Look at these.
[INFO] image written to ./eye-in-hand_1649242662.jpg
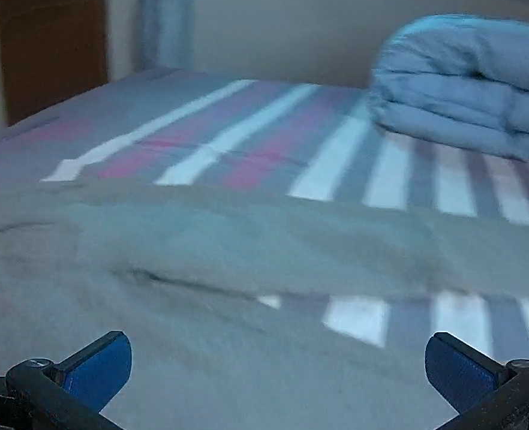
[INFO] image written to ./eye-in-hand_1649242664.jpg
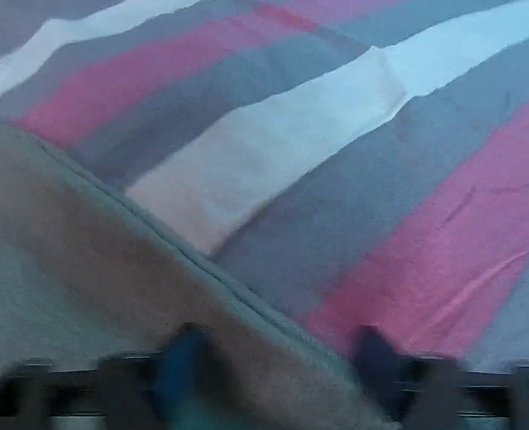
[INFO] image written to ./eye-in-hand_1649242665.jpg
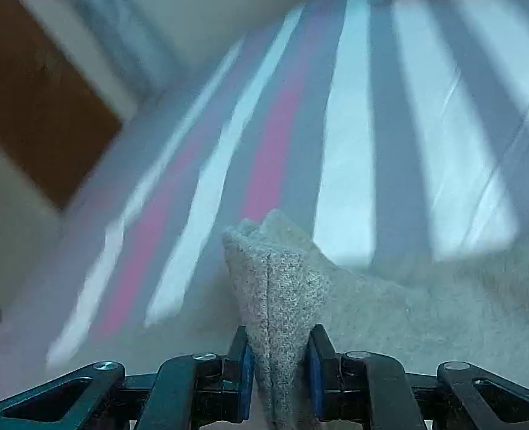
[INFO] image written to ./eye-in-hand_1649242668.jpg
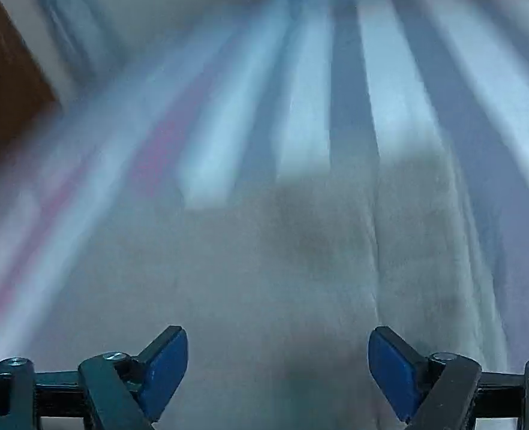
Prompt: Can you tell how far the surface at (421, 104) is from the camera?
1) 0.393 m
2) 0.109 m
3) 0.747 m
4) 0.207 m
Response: 1) 0.393 m

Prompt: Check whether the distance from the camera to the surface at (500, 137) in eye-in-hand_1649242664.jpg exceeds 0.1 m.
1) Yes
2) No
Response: 1) Yes

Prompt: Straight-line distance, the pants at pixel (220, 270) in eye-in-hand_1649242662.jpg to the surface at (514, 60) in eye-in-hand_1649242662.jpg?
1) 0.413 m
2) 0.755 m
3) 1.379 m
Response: 2) 0.755 m

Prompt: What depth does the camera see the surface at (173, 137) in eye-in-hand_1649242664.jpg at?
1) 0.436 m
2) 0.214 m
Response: 2) 0.214 m

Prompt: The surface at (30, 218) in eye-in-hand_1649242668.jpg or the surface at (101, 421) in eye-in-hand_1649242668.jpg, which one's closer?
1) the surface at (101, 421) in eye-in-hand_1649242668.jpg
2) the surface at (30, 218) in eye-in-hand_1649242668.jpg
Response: 1) the surface at (101, 421) in eye-in-hand_1649242668.jpg

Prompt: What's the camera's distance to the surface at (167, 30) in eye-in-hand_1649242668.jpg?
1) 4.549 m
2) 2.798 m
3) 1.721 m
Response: 3) 1.721 m

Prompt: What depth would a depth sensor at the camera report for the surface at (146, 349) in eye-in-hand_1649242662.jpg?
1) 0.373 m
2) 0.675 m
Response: 1) 0.373 m

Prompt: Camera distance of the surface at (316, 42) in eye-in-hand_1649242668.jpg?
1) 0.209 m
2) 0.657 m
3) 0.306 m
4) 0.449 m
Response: 2) 0.657 m

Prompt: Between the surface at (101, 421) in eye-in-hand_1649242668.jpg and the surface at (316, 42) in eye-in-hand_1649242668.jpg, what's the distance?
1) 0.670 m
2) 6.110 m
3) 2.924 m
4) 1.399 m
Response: 1) 0.670 m

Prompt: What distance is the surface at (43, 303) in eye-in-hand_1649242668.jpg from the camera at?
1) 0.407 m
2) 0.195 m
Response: 1) 0.407 m

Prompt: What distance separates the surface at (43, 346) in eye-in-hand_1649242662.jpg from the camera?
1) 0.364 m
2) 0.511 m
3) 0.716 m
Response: 1) 0.364 m

